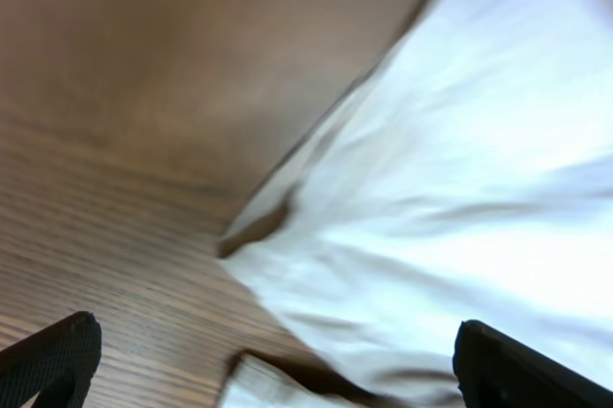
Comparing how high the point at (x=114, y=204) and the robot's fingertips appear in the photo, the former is higher.
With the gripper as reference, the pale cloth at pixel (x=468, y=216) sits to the right.
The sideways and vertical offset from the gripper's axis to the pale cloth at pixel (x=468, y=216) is 0.119 meters right and 0.038 meters down.
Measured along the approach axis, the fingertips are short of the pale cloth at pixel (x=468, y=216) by 0.134 meters.
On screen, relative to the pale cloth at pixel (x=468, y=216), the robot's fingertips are lower.
